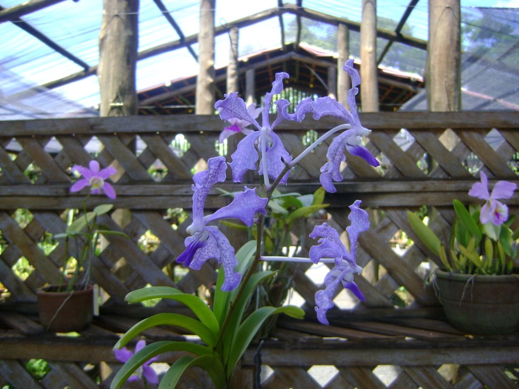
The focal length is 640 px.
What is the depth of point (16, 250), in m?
1.59
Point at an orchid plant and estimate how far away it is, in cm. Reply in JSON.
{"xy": [87, 223], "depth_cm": 147.9}
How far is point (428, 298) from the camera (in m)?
1.54
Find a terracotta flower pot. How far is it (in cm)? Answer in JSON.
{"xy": [65, 308], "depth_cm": 143.8}
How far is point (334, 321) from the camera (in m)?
1.50
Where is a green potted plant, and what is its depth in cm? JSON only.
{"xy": [84, 239], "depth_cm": 160.3}
